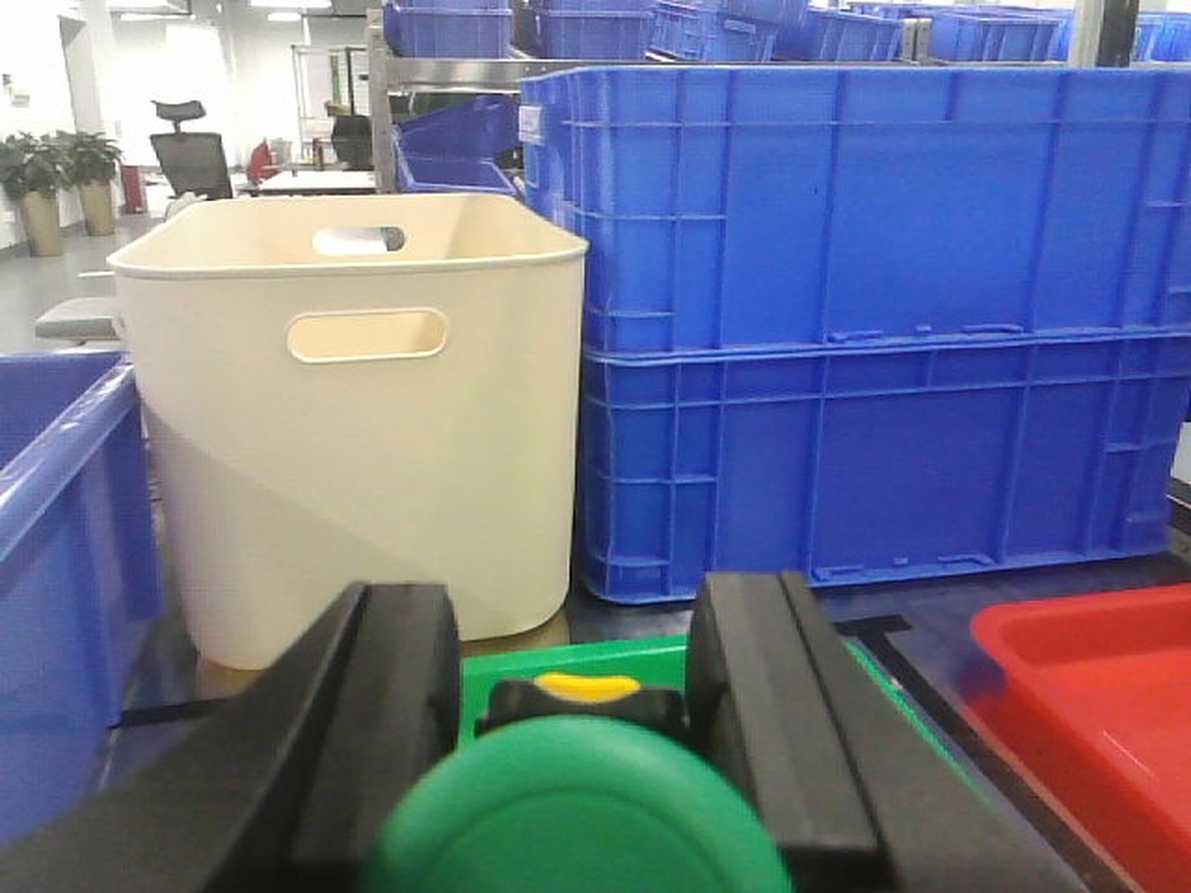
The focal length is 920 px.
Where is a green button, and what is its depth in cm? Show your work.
Location: (575, 821)
Endpoints: (399, 804), (745, 804)
Apparent size = 745 − 399 = 346 px
Actual size ≈ 2.8 cm
Depth = focal length × actual size / apparent size = 920 × 2.8 / 346 = 7.4 cm
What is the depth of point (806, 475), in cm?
57.4
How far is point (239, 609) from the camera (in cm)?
49.5
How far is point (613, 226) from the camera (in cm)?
51.0
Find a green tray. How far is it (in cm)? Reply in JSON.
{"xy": [644, 663], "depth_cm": 47.2}
